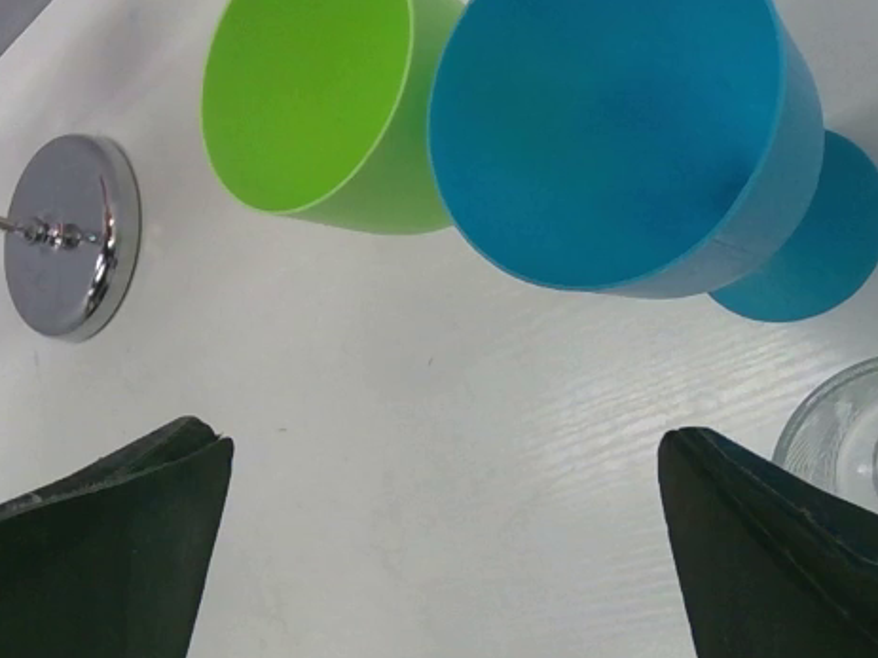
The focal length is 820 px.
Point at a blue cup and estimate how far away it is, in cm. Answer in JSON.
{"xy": [647, 175], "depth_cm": 25.3}
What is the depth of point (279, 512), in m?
0.45
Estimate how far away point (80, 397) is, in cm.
57.5
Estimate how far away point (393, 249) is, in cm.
41.8
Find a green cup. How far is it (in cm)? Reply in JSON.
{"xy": [340, 14], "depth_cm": 25.3}
